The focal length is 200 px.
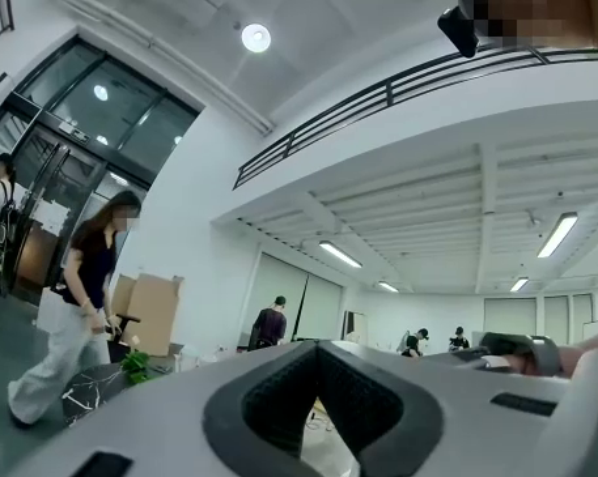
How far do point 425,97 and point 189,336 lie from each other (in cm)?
436.4

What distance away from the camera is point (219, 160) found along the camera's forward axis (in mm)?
3678

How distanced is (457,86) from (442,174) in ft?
2.660

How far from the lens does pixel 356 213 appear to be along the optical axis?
264.6 cm

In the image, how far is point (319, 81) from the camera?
313.7 cm

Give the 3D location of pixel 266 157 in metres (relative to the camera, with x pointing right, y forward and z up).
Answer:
(-0.576, 3.298, 1.406)

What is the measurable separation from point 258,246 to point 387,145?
11.052 ft

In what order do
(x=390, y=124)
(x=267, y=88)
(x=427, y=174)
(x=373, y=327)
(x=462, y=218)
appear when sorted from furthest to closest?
(x=373, y=327)
(x=267, y=88)
(x=462, y=218)
(x=427, y=174)
(x=390, y=124)

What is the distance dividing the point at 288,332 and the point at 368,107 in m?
4.864

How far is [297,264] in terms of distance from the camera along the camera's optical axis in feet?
16.261

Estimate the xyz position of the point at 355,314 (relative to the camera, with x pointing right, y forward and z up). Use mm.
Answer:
(1841, 6090, -2518)

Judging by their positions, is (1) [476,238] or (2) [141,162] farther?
(2) [141,162]

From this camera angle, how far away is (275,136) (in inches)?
153.88

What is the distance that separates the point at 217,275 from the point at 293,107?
3.685 meters

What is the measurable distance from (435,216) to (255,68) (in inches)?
173.72

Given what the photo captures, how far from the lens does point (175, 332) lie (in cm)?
282.8

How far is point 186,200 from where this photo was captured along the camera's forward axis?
3.211 m

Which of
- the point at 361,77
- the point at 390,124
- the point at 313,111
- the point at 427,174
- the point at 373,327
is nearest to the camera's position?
the point at 390,124

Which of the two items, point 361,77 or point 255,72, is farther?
point 255,72

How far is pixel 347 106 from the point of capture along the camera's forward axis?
2202 mm

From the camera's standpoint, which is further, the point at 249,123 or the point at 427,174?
the point at 249,123

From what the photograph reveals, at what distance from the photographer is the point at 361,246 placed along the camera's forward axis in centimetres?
331.7

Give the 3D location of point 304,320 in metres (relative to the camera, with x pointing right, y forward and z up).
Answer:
(0.123, 5.142, -2.258)
